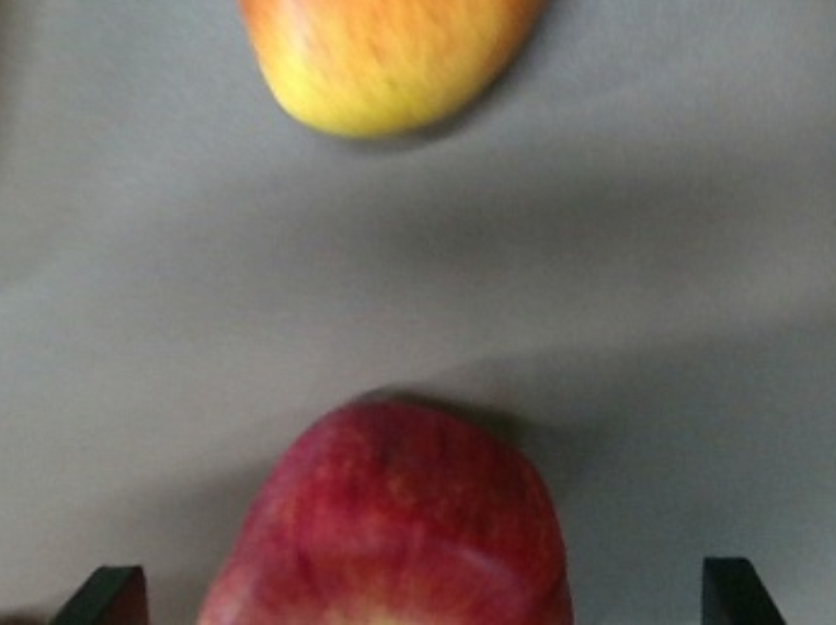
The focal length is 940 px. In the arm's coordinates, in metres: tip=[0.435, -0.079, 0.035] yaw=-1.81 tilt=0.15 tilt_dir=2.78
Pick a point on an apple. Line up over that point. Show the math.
Apple: at (386, 606)
Where the gripper would land: (430, 583)
Offset right in the image ≈ -0.006 m
Offset up in the image ≈ 0.004 m
Image right, in the arm's axes = (cos(yaw), sin(yaw)) = (cos(-1.81), sin(-1.81)) = (-0.237, -0.972)
Image up, in the arm's axes = (-sin(yaw), cos(yaw)) = (0.972, -0.237)
Move = offset right × image right + offset up × image up = -0.006 × (-0.237, -0.972) + 0.004 × (0.972, -0.237) = (0.005, 0.005) m
Target = tip + move = (0.435, -0.079) + (0.005, 0.005) = (0.440, -0.074) m
Length of the move = √(0.005² + 0.005²) = 0.007 m
Lined up already (within 0.02 m)? 0.007 < 0.02, so yes
